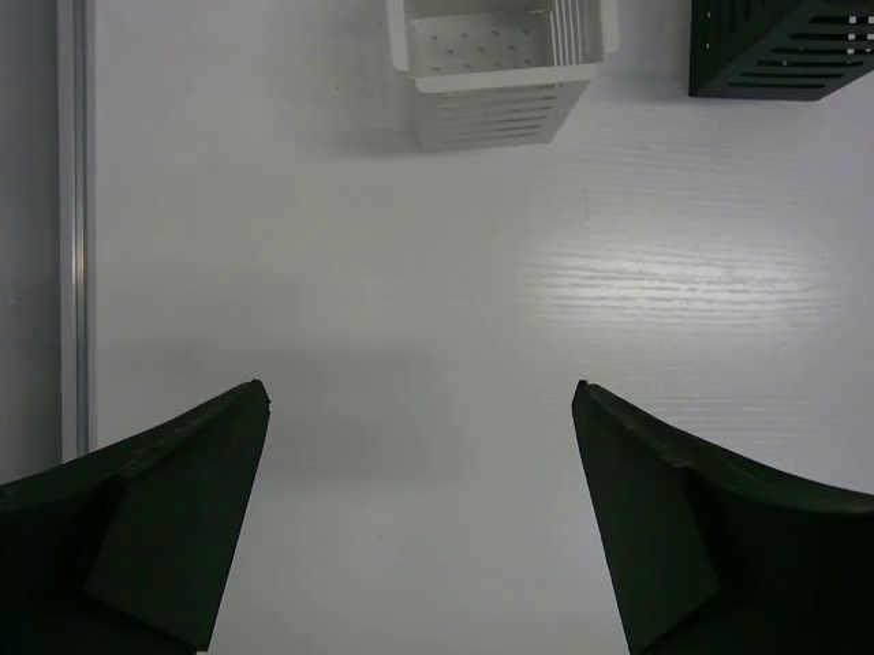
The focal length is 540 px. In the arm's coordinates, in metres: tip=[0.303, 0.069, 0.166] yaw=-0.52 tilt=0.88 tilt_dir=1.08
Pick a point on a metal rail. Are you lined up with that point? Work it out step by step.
Metal rail: pixel (75, 232)
Spot straight below the gripper: (438, 361)
Gap right in the image ≈ -0.212 m
Gap up in the image ≈ 0.078 m
Image right, in the arm's axes = (cos(yaw), sin(yaw)) = (cos(-0.52), sin(-0.52)) = (0.868, -0.497)
Image up, in the arm's axes = (-sin(yaw), cos(yaw)) = (0.497, 0.868)
Move = gap right × image right + gap up × image up = -0.212 × (0.868, -0.497) + 0.078 × (0.497, 0.868) = (-0.145, 0.173) m
Goal = tip + move = (0.303, 0.069) + (-0.145, 0.173) = (0.158, 0.242) m
Length of the move = √((-0.145)² + 0.173²) = 0.226 m
Lined up (within 0.02 m)? 0.226 ≥ 0.02, so no
